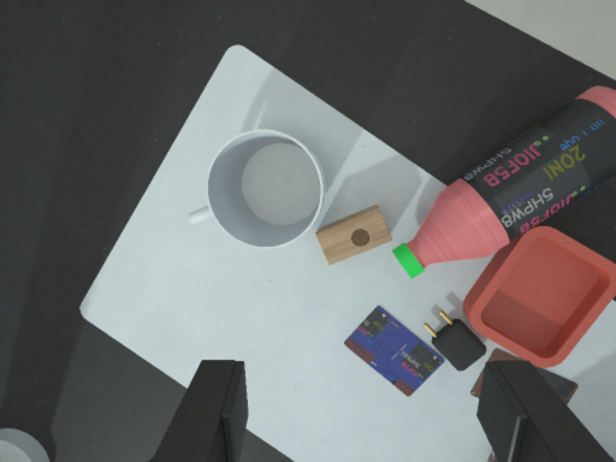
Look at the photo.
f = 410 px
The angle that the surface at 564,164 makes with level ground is 7 degrees.
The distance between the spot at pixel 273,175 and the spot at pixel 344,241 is 92 millimetres.
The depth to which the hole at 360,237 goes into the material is 9 millimetres.
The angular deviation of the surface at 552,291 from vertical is 90 degrees.
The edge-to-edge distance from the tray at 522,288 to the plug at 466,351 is 4 millimetres.
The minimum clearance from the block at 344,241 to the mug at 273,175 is 11 millimetres.
